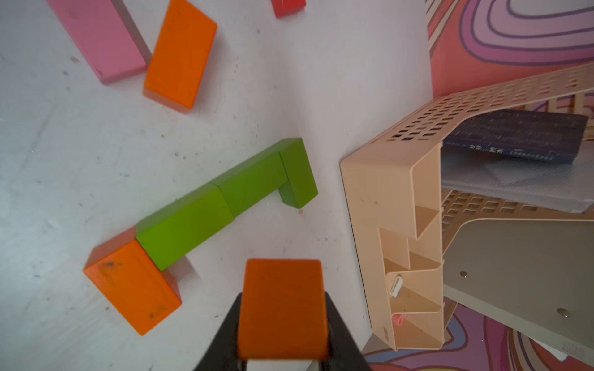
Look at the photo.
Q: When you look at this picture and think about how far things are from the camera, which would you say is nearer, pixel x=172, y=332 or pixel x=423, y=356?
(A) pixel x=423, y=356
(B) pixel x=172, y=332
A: B
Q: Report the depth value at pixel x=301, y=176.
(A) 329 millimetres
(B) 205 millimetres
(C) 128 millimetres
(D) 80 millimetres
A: B
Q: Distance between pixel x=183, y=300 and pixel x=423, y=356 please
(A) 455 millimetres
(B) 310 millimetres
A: A
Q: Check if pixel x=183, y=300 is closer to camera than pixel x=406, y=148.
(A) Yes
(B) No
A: A
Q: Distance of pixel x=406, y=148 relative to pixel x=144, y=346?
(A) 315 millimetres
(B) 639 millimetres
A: A
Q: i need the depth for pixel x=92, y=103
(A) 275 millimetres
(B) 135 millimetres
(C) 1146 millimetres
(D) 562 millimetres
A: B
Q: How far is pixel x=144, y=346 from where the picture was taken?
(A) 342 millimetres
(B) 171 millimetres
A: B
